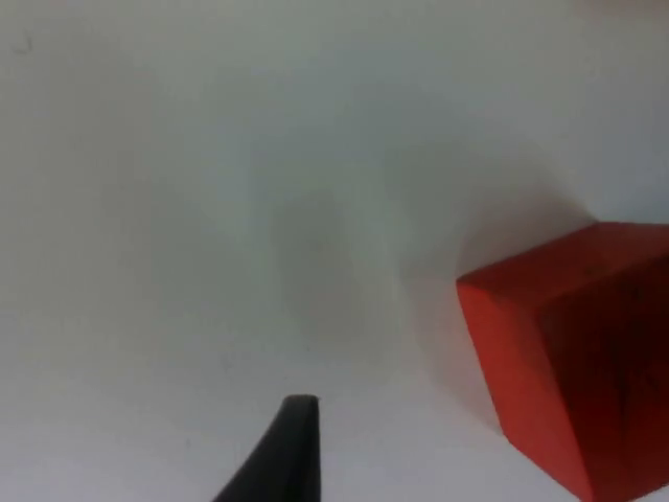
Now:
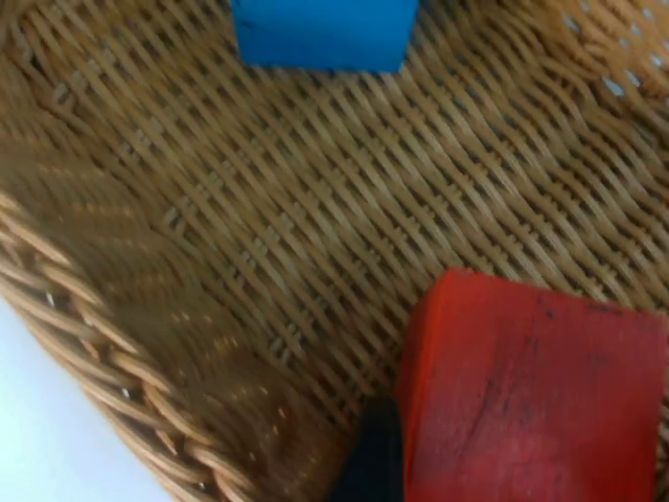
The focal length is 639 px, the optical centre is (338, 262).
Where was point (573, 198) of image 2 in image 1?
out of view
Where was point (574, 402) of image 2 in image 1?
out of view
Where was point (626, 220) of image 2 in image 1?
out of view
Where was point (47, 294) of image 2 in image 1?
out of view
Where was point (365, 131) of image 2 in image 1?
out of view
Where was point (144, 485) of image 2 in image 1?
out of view
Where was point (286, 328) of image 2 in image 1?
out of view
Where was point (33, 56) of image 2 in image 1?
out of view
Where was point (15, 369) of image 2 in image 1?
out of view
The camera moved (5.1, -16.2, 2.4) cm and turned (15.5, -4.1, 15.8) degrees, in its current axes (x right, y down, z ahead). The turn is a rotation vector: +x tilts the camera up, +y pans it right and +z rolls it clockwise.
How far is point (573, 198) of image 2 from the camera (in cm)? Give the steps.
Same point in image 1: out of view, so can't triangulate
Depth ≈ 19.6 cm
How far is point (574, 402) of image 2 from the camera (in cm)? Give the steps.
Same point in image 1: out of view, so can't triangulate
Depth ≈ 13.0 cm
